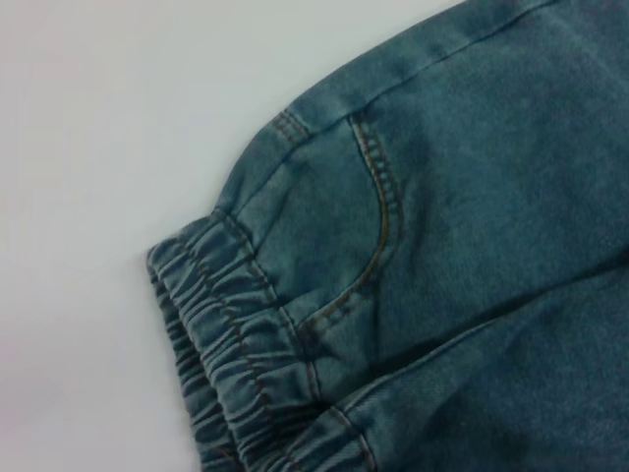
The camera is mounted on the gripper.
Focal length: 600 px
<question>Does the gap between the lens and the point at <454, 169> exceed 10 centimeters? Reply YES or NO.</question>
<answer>YES.</answer>
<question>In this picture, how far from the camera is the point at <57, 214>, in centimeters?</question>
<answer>29.5</answer>
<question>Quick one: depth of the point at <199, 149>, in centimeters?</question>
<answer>29.9</answer>
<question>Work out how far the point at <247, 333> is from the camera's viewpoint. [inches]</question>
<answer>10.2</answer>
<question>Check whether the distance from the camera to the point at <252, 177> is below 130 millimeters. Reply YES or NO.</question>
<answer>NO.</answer>
